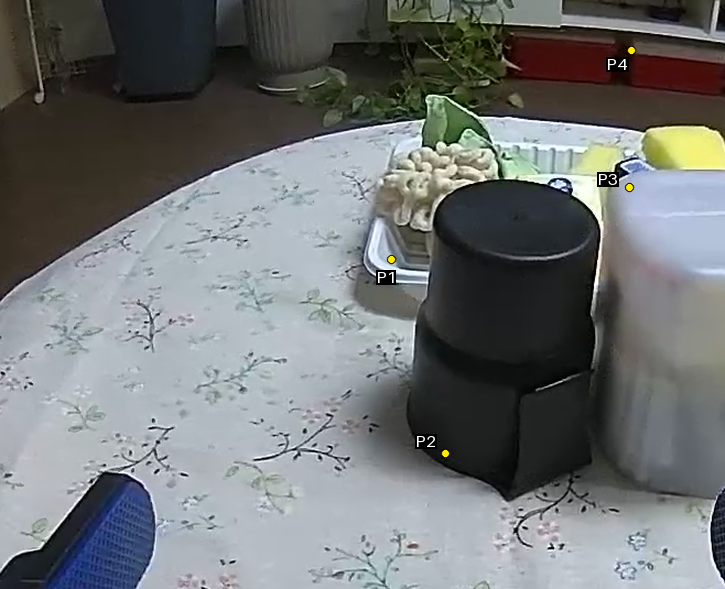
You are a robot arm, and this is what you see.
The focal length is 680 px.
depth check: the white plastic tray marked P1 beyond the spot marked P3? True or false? true
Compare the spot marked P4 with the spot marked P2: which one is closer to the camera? the spot marked P2
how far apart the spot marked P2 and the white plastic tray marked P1 about 150 mm
